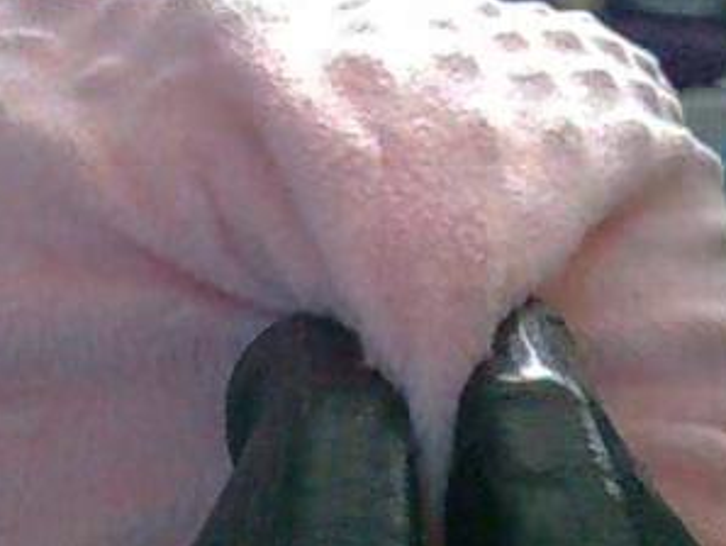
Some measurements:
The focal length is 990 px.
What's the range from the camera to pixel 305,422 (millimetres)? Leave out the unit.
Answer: 68
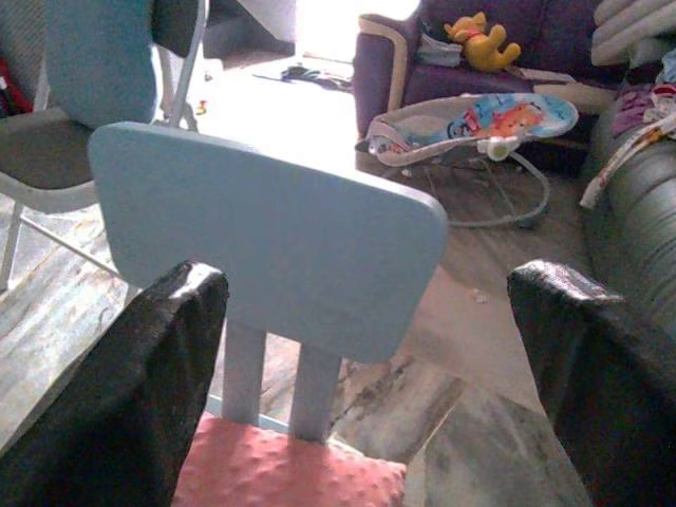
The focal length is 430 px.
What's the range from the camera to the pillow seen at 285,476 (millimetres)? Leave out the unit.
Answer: 437
